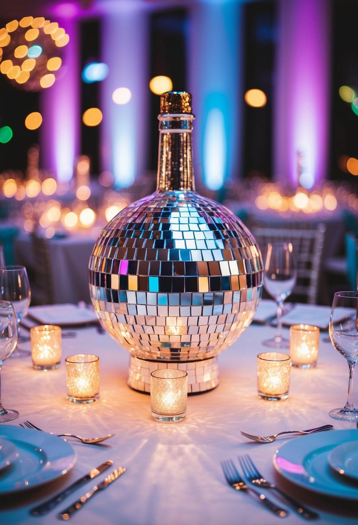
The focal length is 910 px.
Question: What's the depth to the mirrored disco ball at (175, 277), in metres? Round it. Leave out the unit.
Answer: 1.3

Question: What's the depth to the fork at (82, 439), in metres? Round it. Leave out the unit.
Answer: 1.2

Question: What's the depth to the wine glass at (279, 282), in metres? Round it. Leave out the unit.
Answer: 1.8

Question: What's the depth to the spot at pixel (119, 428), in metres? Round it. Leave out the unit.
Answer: 1.2

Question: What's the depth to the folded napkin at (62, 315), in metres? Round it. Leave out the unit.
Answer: 1.9

